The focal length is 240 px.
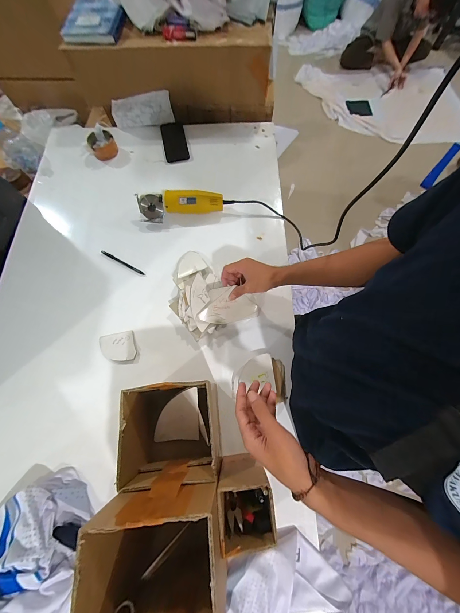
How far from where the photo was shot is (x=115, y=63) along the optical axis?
0.748 m

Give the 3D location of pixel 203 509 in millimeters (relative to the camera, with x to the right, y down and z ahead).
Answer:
(-32, 245, 286)

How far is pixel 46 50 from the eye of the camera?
970mm

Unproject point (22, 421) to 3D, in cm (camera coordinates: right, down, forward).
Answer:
(-46.9, 26.0, 53.5)

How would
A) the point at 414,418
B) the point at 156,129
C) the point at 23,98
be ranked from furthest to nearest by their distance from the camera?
the point at 23,98
the point at 156,129
the point at 414,418

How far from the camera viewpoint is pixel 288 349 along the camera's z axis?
0.570 m

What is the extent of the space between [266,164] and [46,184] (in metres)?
0.734

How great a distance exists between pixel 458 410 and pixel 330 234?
2181mm

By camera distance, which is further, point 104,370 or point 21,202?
point 21,202

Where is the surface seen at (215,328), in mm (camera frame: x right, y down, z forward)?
(-36, 55, 581)

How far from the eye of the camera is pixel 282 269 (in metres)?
0.495

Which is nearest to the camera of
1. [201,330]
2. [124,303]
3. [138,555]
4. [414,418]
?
[414,418]

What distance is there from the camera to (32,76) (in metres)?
1.042

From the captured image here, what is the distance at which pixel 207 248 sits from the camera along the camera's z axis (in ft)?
2.216

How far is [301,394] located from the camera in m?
0.440

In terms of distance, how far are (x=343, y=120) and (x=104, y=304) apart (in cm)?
226.2

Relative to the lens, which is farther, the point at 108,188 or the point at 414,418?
the point at 108,188

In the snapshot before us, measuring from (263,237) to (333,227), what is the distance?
5.482ft

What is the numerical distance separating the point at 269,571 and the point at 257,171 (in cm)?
99.7

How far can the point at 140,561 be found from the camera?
0.364 meters

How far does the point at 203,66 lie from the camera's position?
2.519 ft

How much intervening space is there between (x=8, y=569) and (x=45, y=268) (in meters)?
0.626

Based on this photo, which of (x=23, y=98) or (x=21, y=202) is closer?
(x=21, y=202)
